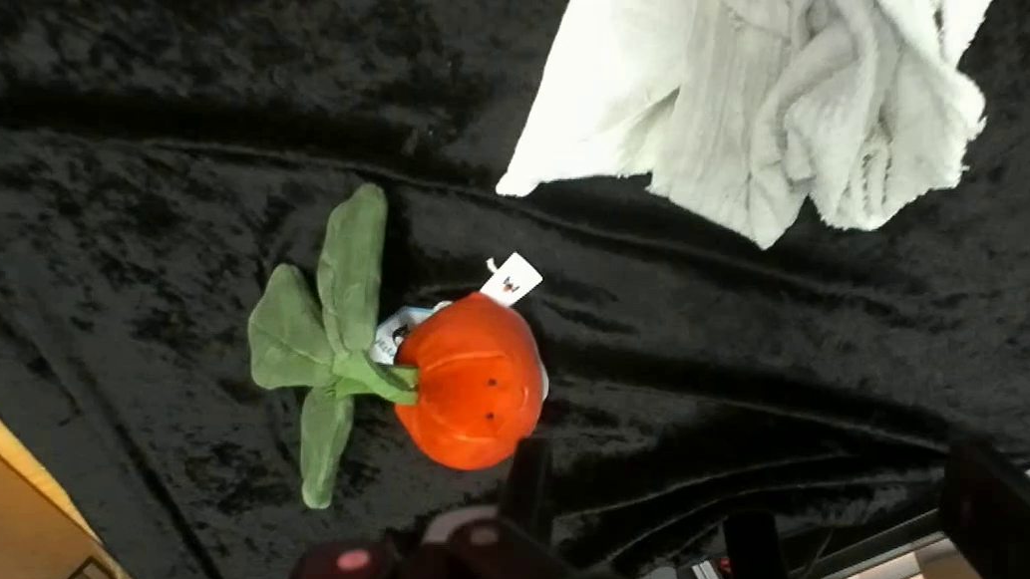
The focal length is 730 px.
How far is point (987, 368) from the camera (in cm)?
38.9
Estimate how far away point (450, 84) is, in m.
0.336
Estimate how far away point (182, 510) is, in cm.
44.7
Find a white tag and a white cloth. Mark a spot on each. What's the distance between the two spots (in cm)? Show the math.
White tag: pixel (514, 280), depth ≈ 36.7 cm
White cloth: pixel (775, 101), depth ≈ 29.1 cm
Difference across the image ≈ 13.0 cm
Depth difference = 36.7 − 29.1 = 7.6 cm
Total distance = √(difference across the image² + depth difference²) = √(13.0² + 7.6²) = 15.1 cm
